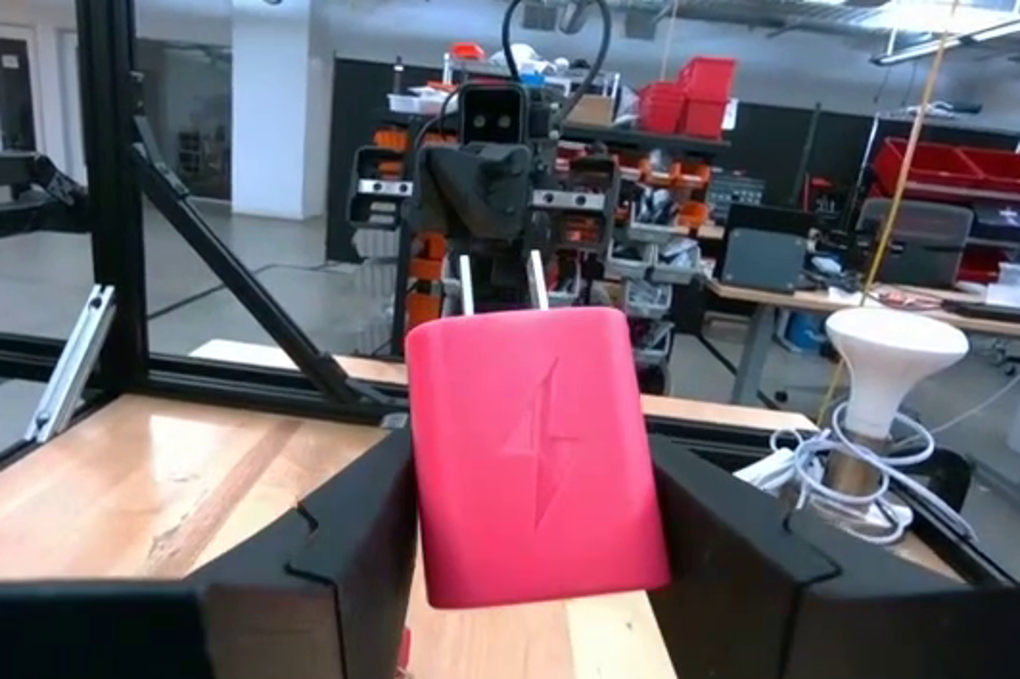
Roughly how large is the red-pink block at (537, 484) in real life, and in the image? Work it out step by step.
Real span ≈ 3.9 cm
Opposite edges: (518, 311), (550, 599)
Apparent span = √((550 - 518)² + (599 - 311)²) = 290 px
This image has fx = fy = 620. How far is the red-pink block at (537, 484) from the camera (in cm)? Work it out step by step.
Depth = focal length × real span / apparent span = 620 × 3.9 / 290 = 8.3 cm
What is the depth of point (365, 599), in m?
0.07
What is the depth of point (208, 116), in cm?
493.8
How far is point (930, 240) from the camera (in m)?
2.85
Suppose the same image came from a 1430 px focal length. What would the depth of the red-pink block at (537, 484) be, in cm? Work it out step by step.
Depth = focal length × real span / apparent span = 1430 × 3.9 / 290 = 19.2 cm
